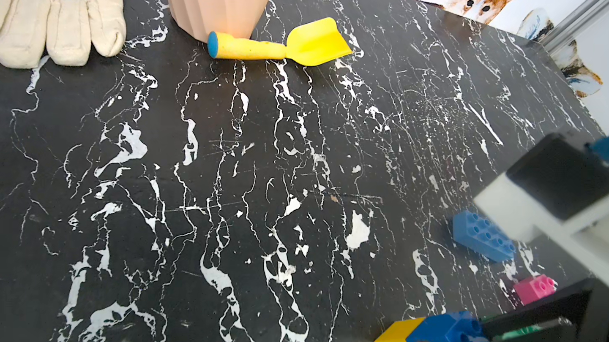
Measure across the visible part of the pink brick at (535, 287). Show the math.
Actual size ≈ 4.2 cm
Edge pixels: (517, 295), (553, 280)
Size in the image = sqrt((553 - 517)^2 + (295 - 280)^2) = 39 px
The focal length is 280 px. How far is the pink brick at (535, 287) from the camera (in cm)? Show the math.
Depth = focal length * actual size / size in the image = 280 * 4.2 / 39 = 30.2 cm
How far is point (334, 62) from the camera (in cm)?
40.7
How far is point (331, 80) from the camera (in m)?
0.387
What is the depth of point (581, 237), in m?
0.118
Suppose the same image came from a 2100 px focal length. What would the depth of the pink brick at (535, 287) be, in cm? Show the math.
Depth = focal length * actual size / size in the image = 2100 * 4.2 / 39 = 226.2 cm
